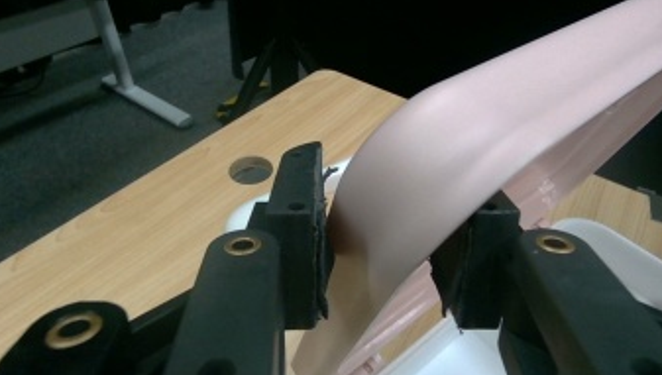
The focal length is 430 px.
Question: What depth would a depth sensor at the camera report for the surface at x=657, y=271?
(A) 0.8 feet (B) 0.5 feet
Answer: (A) 0.8 feet

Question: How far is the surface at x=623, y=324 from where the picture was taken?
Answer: 0.2 feet

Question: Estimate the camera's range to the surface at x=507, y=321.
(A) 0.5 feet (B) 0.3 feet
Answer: (B) 0.3 feet

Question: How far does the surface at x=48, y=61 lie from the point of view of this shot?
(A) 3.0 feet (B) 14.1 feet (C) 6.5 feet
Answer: (C) 6.5 feet

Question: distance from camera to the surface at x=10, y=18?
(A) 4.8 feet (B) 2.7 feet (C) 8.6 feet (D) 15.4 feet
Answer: (A) 4.8 feet

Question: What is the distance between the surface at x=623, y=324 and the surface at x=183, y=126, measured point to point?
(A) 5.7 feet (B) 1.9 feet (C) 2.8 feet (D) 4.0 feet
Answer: (A) 5.7 feet

